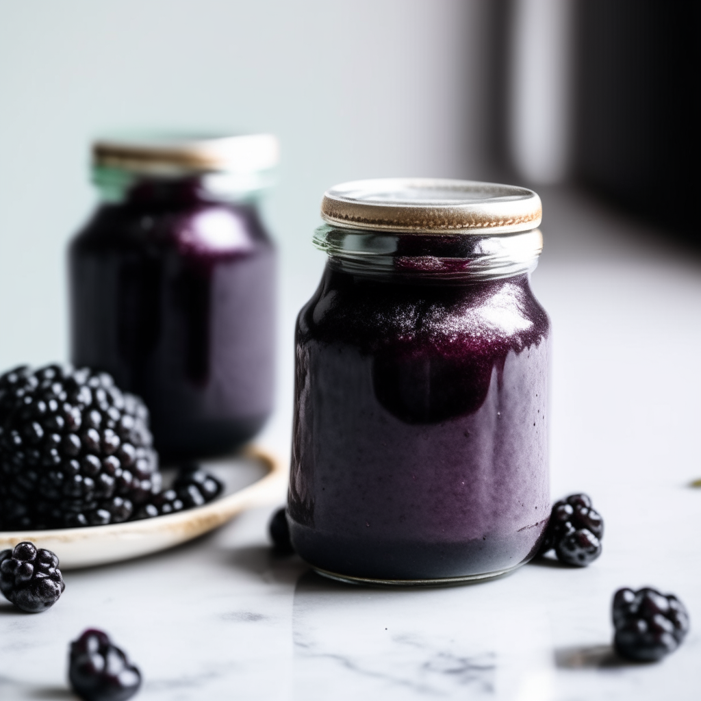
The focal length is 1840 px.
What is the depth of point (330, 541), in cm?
49.3
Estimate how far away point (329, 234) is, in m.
0.493
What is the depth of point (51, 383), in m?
0.532
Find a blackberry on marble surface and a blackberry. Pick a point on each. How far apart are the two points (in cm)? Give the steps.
Blackberry on marble surface: pixel (574, 531), depth ≈ 51.3 cm
Blackberry: pixel (183, 493), depth ≈ 55.1 cm
Offset in the image plane ≈ 11.3 cm
Depth offset = 55.1 - 51.3 = 3.8 cm
Total distance = √(offset in the image plane² + depth offset²) = √(11.3² + 3.8²) = 11.9 cm
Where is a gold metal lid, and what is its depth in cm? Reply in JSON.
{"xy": [430, 205], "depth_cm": 47.4}
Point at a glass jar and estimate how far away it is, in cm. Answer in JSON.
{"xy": [422, 387], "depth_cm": 47.6}
